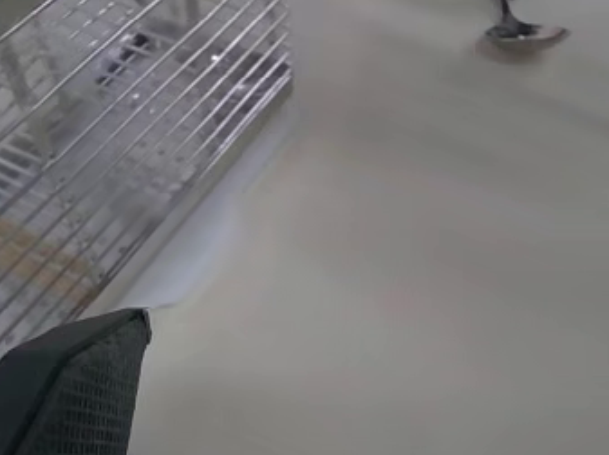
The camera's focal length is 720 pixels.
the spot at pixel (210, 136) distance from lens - 12.2 inches
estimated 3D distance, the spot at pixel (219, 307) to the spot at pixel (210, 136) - 3.0 inches
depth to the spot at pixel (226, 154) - 12.8 inches
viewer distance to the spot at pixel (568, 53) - 14.5 inches
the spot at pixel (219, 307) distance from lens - 11.2 inches
